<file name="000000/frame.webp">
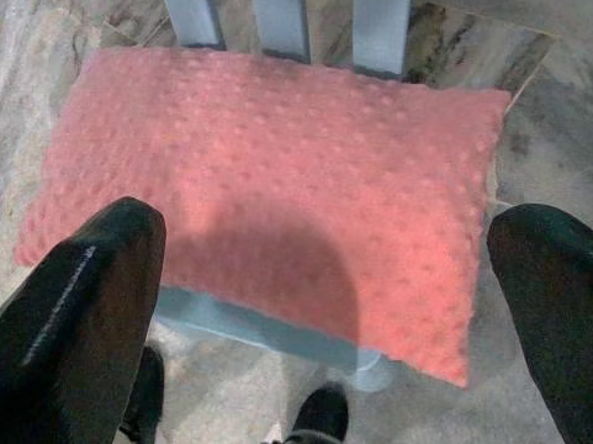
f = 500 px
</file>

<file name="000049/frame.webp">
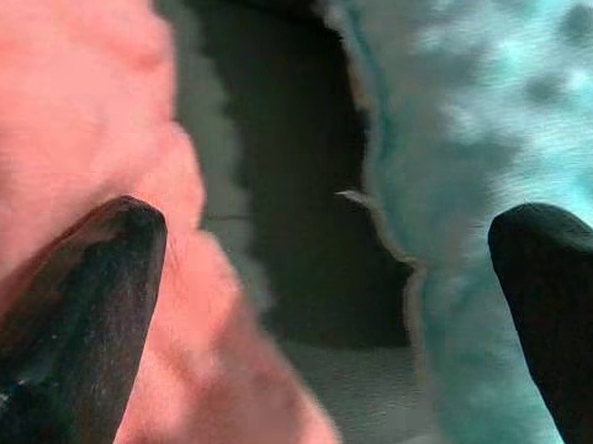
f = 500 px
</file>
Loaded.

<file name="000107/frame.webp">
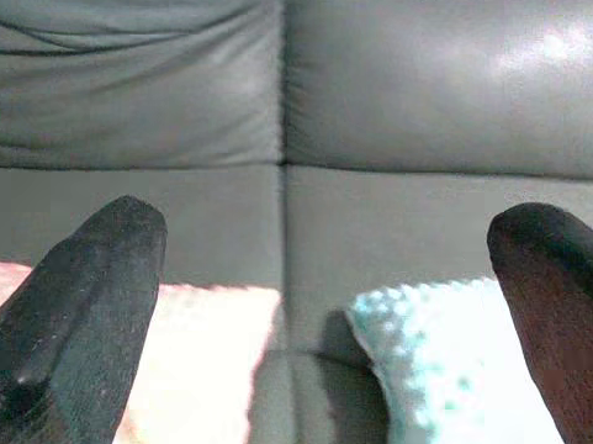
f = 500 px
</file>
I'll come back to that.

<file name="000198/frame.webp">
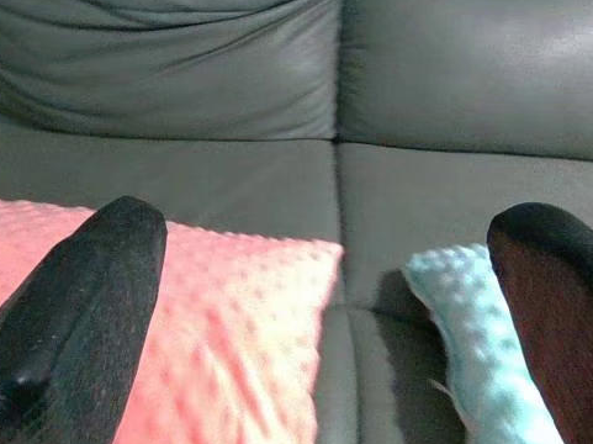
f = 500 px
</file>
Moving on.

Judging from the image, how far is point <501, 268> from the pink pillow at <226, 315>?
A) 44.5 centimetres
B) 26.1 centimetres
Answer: B
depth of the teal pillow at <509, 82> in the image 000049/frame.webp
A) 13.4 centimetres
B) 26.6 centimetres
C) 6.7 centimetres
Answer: A
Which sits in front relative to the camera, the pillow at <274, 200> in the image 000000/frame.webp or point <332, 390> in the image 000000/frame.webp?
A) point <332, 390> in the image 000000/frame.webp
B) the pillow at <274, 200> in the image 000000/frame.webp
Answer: B
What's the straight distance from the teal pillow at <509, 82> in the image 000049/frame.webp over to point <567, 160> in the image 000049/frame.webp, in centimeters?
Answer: 2.6 centimetres
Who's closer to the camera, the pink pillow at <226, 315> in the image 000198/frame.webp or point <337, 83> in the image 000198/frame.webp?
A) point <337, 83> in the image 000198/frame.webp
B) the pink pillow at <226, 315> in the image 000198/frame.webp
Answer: B
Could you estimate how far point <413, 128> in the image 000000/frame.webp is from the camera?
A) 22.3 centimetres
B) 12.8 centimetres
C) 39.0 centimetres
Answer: C
